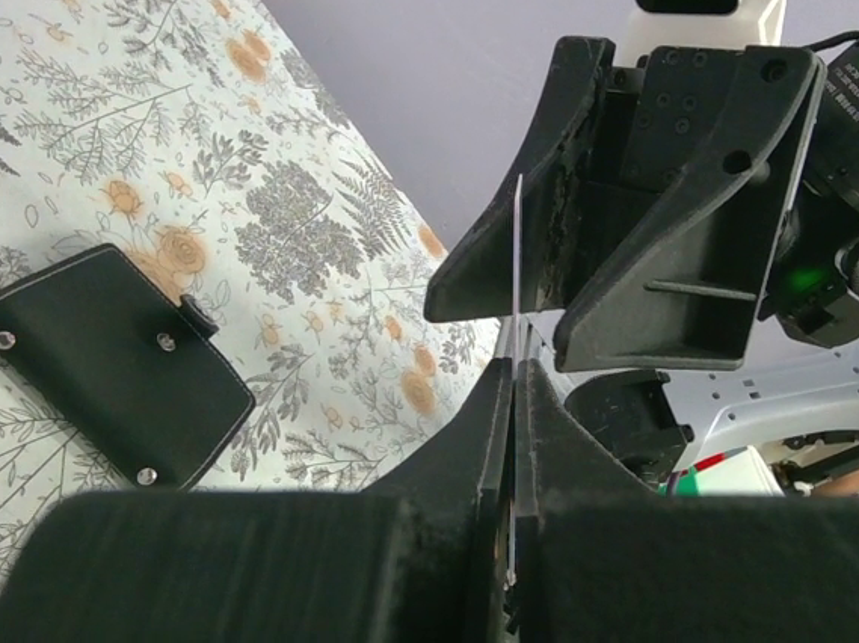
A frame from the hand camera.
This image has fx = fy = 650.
Q1. What width must the gripper clear to close on the wallet? A rough figure will do. Answer in a sentence.
A1. In reality, the wallet is 10 centimeters wide.

Q2. How far away from the viewer does the wallet sit? A rough figure will do. Answer in a sentence.
A2. Relative to the camera, the wallet sits at a depth of 26 centimeters.

